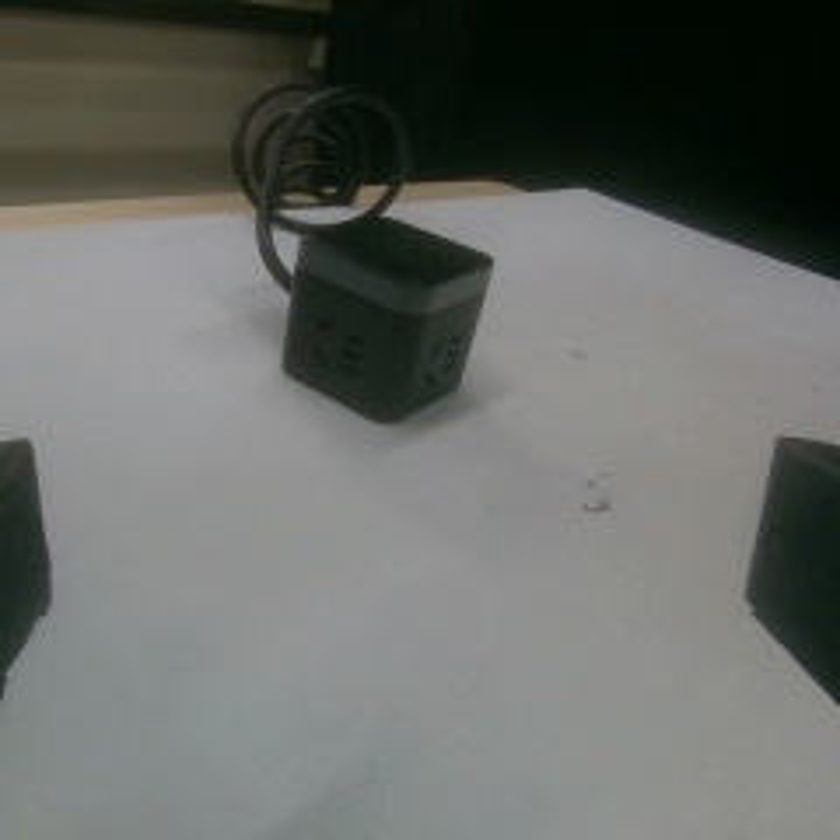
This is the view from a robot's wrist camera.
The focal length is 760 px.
Operator: width of the black cube-shaped power block near [390, 285]?
A. 4.2cm B. 7.2cm
Robot: B
Operator: Compute the depth of the black cube-shaped power block near [390, 285] in camera coordinates.
A. 26.1cm B. 43.3cm
Robot: A
